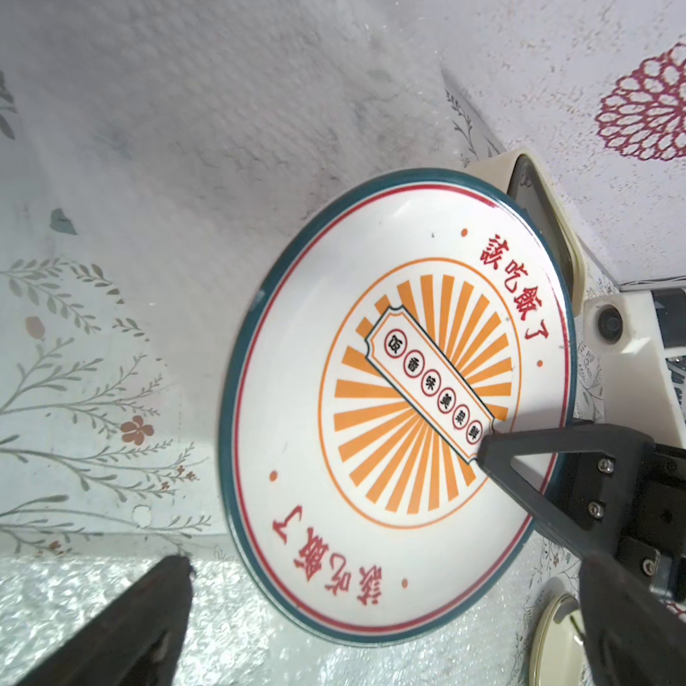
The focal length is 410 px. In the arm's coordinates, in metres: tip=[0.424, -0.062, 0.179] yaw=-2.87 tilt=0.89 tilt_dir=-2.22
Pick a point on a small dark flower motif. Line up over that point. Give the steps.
Small dark flower motif: pixel (137, 429)
Going straight down, the gripper lands at: (274, 508)
Offset right in the picture: about -0.016 m
Offset up in the picture: about 0.013 m
Picture right, in the arm's axes = (cos(yaw), sin(yaw)) = (cos(-2.87), sin(-2.87)) = (-0.963, -0.268)
Picture up, in the arm's axes = (-sin(yaw), cos(yaw)) = (0.268, -0.963)
Move = offset right * picture right + offset up * picture up = -0.016 * (-0.963, -0.268) + 0.013 * (0.268, -0.963) = (0.019, -0.008) m
Target = tip + move = (0.424, -0.062) + (0.019, -0.008) = (0.443, -0.070) m
Distance to move = sqrt(0.019^2 + (-0.008)^2) = 0.021 m
Lined up already (within 0.02 m)? 0.021 >= 0.02, so no
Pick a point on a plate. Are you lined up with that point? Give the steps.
Plate: pixel (406, 345)
Going straight down, the gripper lands at: (274, 508)
Offset right in the picture: about 0.056 m
Offset up in the picture: about 0.051 m
Picture right, in the arm's axes = (cos(yaw), sin(yaw)) = (cos(-2.87), sin(-2.87)) = (-0.963, -0.268)
Picture up, in the arm's axes = (-sin(yaw), cos(yaw)) = (0.268, -0.963)
Move = offset right * picture right + offset up * picture up = 0.056 * (-0.963, -0.268) + 0.051 * (0.268, -0.963) = (-0.040, -0.064) m
Target = tip + move = (0.424, -0.062) + (-0.040, -0.064) = (0.384, -0.126) m
Distance to move = sqrt((-0.040)^2 + (-0.064)^2) = 0.075 m
Lined up (within 0.02 m)? 0.075 >= 0.02, so no
